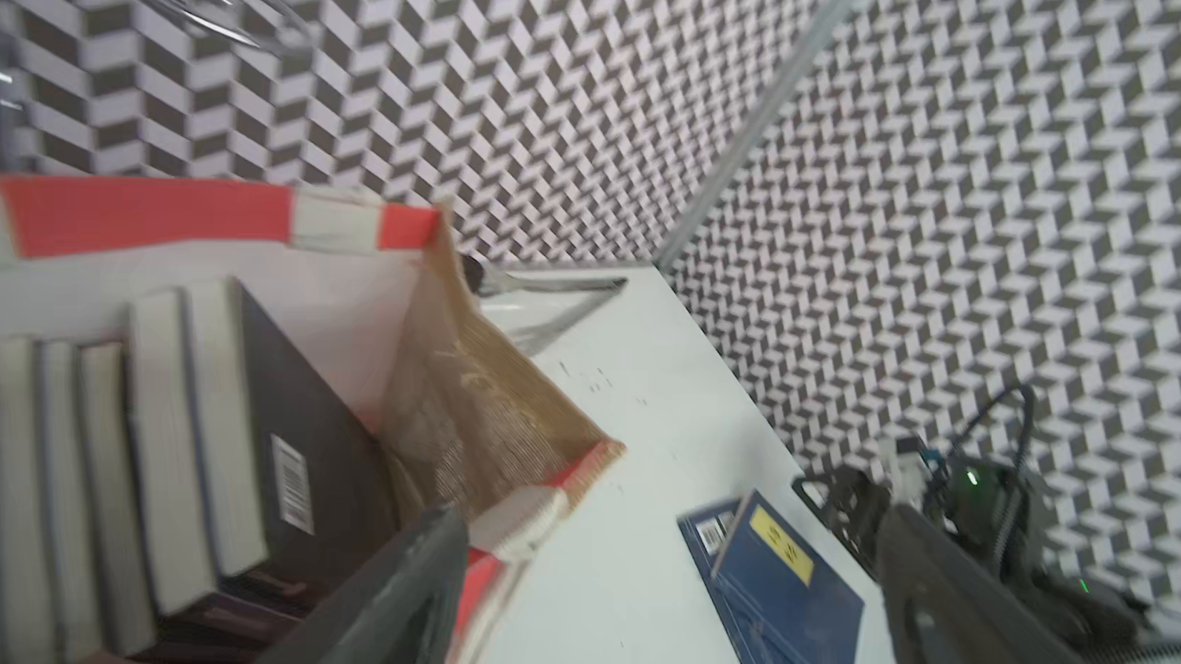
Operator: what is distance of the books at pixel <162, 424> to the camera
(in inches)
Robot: 7.6in.
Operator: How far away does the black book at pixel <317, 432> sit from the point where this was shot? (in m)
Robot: 0.272m.
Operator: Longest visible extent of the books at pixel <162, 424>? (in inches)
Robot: 4.8in.
